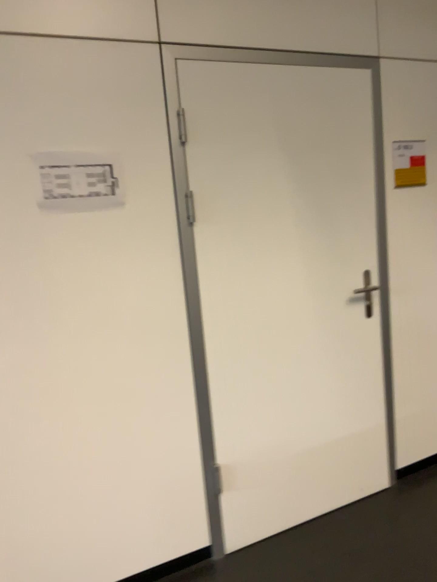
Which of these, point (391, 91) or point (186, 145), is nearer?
point (186, 145)

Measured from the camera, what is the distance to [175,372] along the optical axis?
6.40 ft

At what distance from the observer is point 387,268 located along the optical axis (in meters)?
2.39

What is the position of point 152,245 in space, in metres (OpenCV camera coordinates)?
(-0.25, -0.17, 1.86)

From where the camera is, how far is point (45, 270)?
170 centimetres

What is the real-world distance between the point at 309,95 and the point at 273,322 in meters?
0.99

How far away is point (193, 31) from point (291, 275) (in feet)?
3.42

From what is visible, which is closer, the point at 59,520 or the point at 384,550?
the point at 59,520

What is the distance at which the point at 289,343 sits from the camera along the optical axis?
2184 mm

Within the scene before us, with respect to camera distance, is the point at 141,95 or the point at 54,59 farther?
the point at 141,95

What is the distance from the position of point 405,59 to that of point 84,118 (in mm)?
1558

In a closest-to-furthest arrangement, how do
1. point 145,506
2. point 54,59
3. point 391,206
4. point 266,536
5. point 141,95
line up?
1. point 54,59
2. point 141,95
3. point 145,506
4. point 266,536
5. point 391,206

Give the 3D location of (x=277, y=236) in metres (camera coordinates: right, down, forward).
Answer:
(0.25, -0.23, 2.10)

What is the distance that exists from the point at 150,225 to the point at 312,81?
0.95 m

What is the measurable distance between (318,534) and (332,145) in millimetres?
1742

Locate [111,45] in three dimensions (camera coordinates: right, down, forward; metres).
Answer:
(-0.38, -0.85, 1.72)

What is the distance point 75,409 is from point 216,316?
0.65 metres

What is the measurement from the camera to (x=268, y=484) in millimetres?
2207

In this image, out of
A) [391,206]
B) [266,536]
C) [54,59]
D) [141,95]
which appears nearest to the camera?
[54,59]

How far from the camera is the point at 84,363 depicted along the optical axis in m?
1.79

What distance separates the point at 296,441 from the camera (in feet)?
7.38

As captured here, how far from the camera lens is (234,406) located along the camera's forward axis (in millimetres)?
2088

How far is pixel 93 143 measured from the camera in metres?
1.73
